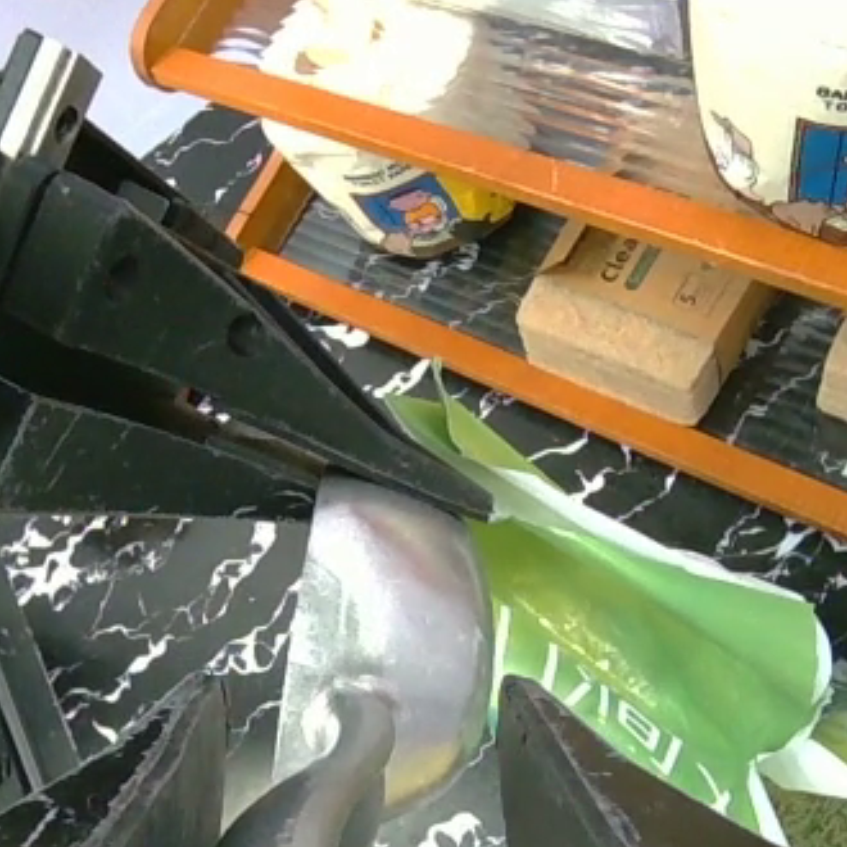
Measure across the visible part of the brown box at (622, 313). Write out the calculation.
Actual size ≈ 10.6 cm
Endpoints: (537, 278), (737, 361)
Size in the image = √((737 − 537)² + (361 − 278)²) = 217 px
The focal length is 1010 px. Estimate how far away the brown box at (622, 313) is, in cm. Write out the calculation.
Depth = focal length × actual size / size in the image = 1010 × 10.6 / 217 = 49.3 cm
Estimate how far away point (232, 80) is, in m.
0.499
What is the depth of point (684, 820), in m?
0.091
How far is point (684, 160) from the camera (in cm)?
41.4
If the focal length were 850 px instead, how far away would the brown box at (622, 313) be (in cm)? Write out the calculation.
Depth = focal length × actual size / size in the image = 850 × 10.6 / 217 = 41.5 cm
